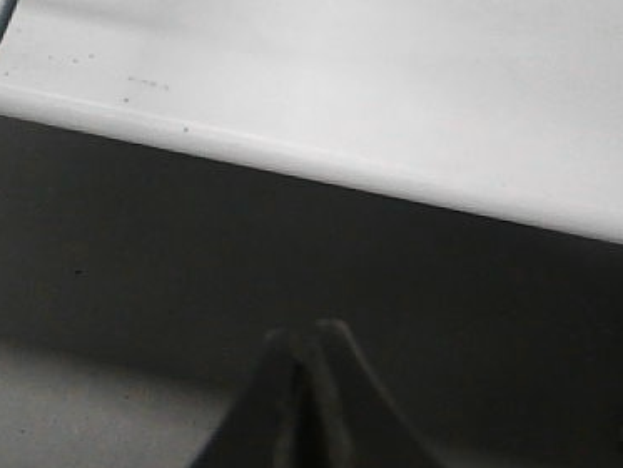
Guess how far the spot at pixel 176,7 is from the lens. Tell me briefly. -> I'd say 0.394 meters.
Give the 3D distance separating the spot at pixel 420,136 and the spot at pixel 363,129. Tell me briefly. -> 0.026 meters or so.
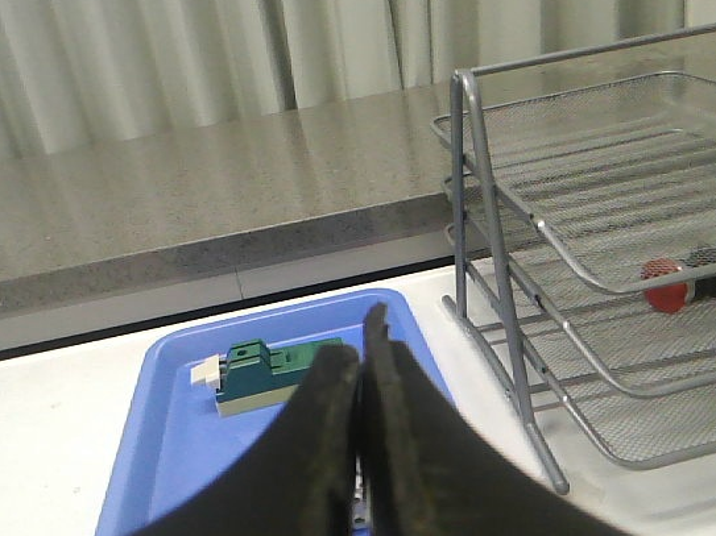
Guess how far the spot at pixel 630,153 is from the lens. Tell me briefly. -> I'd say 0.566 meters.
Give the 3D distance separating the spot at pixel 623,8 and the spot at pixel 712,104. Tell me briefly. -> 0.798 meters or so.
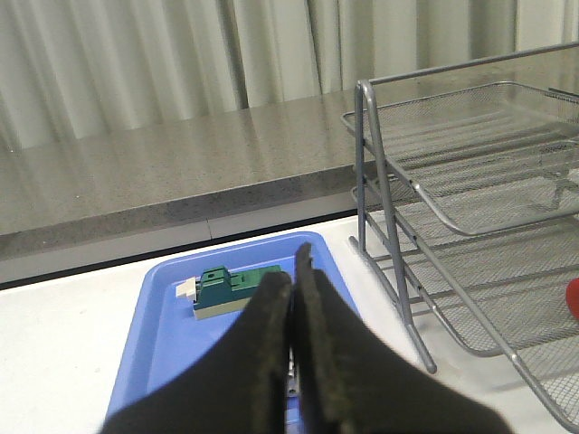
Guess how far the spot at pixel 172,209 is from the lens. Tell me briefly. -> I'd say 0.716 meters.
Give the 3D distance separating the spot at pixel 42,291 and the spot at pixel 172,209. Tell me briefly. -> 0.236 meters or so.
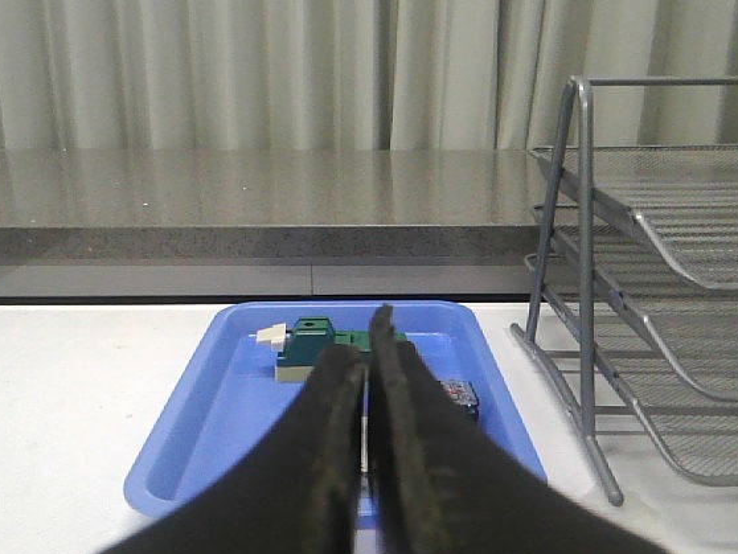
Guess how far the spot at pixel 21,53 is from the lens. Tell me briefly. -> I'd say 1.263 meters.
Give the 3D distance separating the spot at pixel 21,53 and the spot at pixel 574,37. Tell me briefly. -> 1.095 meters or so.
